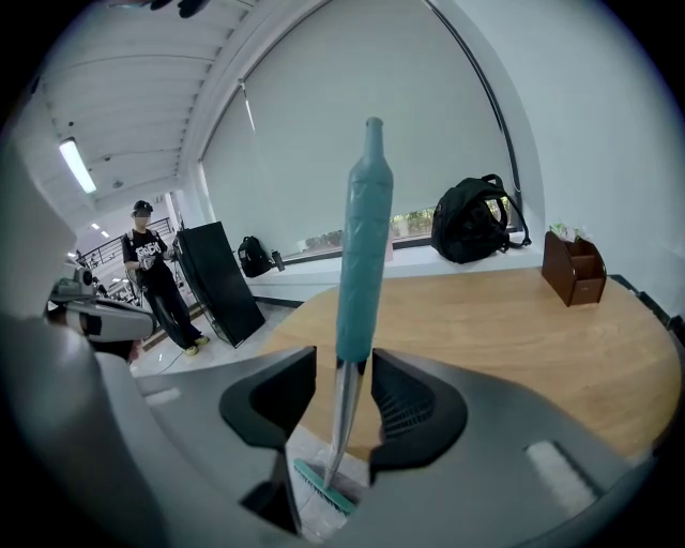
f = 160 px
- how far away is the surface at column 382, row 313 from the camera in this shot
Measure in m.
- 0.393m.
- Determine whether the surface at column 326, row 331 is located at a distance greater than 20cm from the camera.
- Yes.
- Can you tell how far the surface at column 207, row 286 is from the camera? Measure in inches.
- 40.2in.
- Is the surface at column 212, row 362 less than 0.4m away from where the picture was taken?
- No.
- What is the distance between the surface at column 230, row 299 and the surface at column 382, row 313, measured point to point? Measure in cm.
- 133.6cm.
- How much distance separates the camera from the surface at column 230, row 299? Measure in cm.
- 118.8cm.
